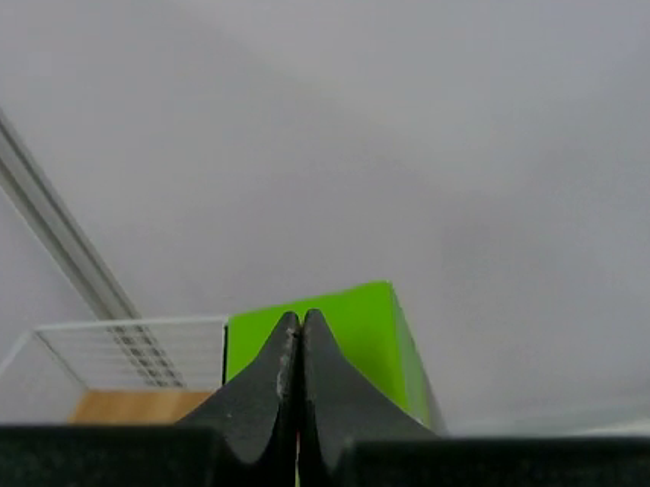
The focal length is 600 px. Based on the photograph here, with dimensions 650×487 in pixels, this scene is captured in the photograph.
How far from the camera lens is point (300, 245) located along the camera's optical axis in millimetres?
648

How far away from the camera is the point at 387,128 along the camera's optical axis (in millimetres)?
563

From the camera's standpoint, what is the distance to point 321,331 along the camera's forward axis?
12.5 cm

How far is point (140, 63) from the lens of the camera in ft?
1.758

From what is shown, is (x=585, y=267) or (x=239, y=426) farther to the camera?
(x=585, y=267)

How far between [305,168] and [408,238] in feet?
0.443

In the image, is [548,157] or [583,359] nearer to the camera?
[548,157]

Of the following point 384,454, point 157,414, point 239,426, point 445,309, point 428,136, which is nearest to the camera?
point 384,454

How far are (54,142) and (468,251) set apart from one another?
1.445 ft

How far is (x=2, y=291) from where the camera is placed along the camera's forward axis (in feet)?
1.853

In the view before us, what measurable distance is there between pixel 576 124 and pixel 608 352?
12.25 inches

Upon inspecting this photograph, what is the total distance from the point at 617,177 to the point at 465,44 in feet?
0.671

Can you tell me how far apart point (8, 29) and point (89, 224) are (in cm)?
21.1

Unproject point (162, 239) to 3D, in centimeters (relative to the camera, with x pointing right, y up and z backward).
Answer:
(-17.9, 0.4, -65.0)

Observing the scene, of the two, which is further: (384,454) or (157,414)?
(157,414)

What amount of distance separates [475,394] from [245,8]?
21.42 inches

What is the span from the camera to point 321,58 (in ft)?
1.731

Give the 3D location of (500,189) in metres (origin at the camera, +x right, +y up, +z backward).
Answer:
(0.173, 0.053, -0.595)

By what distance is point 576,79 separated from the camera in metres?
0.528

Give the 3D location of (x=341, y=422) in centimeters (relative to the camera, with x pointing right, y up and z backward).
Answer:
(0.2, -2.4, -8.0)

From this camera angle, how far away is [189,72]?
539mm

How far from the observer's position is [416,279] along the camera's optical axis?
66.6 centimetres

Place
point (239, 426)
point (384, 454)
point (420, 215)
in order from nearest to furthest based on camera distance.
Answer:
point (384, 454) → point (239, 426) → point (420, 215)
